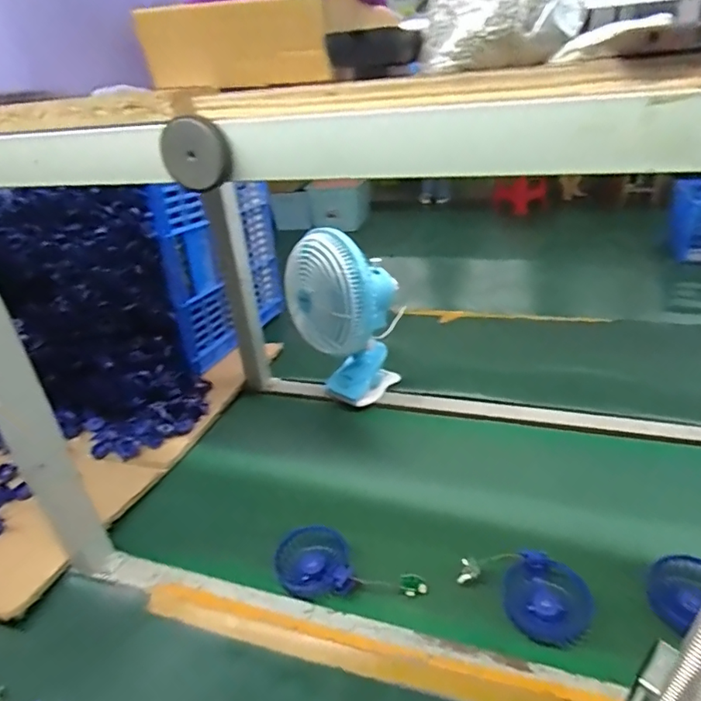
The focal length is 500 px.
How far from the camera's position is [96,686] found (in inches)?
20.25

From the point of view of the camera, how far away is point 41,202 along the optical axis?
108.4cm

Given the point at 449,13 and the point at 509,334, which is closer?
the point at 449,13

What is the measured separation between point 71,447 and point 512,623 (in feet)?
2.34

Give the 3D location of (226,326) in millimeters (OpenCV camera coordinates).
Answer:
(-270, -53, 1104)

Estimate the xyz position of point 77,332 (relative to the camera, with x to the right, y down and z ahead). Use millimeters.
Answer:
(-507, -34, 953)

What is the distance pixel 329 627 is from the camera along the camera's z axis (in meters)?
0.55

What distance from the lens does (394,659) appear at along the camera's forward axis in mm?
508

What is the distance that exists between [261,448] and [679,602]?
1.938 ft

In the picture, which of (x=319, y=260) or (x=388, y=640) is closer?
(x=388, y=640)

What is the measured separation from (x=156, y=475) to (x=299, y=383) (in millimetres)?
314

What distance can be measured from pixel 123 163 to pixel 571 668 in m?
0.60

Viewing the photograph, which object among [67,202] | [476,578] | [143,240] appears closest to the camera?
[476,578]

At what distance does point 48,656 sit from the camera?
0.54 metres

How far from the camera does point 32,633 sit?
574 millimetres

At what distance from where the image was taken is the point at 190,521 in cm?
69.6

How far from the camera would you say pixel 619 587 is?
535mm

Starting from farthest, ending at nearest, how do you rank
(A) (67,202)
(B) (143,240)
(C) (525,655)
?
(A) (67,202), (B) (143,240), (C) (525,655)

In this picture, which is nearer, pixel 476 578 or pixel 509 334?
pixel 476 578

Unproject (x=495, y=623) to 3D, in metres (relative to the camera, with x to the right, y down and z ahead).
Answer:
(0.156, 0.295, 0.537)

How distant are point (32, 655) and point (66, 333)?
570mm

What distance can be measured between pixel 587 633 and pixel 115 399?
781 mm

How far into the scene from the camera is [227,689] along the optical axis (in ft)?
1.64
